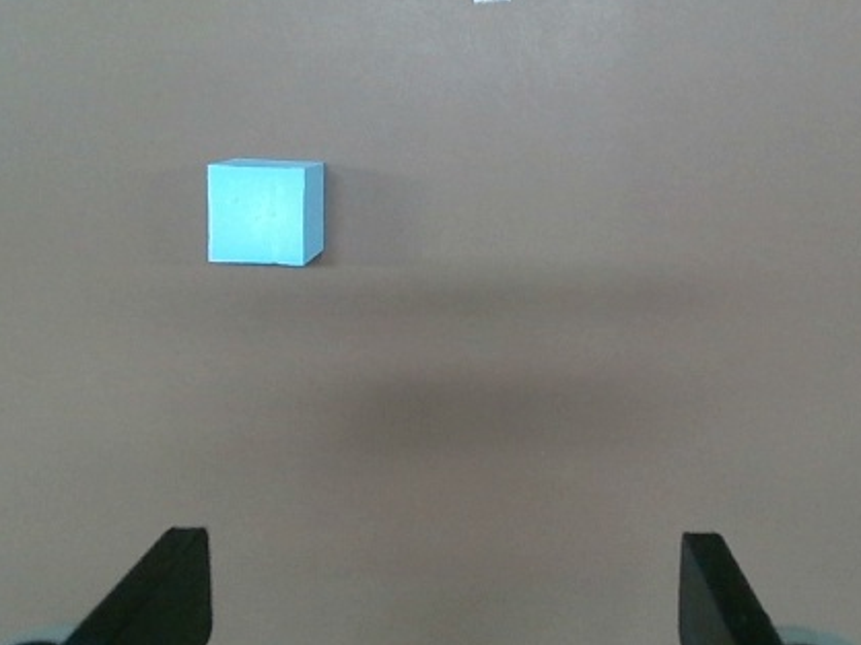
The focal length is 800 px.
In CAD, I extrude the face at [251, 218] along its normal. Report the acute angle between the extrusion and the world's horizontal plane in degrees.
88

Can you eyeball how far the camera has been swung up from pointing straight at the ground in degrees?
17

